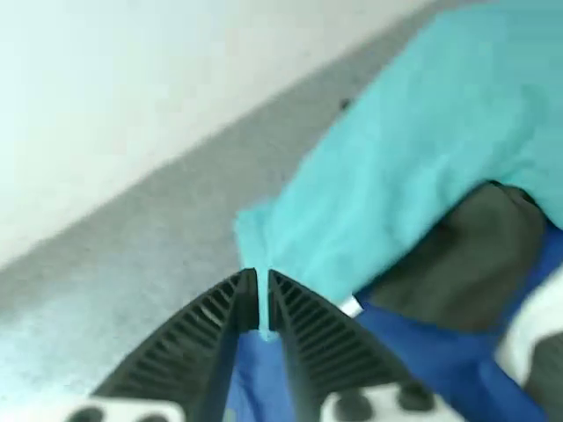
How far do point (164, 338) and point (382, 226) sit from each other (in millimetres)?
183

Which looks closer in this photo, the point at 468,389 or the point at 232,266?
the point at 468,389

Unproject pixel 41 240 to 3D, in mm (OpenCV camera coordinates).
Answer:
(-310, 37, 519)

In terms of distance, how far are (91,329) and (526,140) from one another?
39.3 centimetres

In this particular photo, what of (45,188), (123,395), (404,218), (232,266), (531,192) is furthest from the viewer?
(45,188)

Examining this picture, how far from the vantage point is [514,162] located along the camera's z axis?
226 mm

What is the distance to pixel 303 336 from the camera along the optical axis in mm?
98

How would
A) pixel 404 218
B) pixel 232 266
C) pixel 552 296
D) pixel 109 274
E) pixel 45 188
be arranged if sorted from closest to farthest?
pixel 552 296, pixel 404 218, pixel 232 266, pixel 109 274, pixel 45 188

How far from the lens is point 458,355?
217 millimetres

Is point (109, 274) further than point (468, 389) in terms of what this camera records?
Yes

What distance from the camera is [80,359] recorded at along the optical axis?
0.371 meters

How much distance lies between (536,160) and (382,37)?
1.035 ft

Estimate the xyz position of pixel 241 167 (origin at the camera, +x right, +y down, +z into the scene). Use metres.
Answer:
(-0.043, -0.050, 0.441)

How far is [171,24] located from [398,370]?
41.4 cm

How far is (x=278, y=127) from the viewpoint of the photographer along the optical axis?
17.99 inches

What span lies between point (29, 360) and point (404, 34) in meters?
0.537

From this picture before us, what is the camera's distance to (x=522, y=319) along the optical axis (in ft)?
0.684

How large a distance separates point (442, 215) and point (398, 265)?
41 mm

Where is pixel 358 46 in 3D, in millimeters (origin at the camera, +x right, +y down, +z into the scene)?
(95, -202, 484)

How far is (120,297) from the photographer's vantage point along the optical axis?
39.9 cm

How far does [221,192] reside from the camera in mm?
430

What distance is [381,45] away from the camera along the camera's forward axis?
18.52 inches

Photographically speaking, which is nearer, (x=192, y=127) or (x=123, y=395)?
(x=123, y=395)
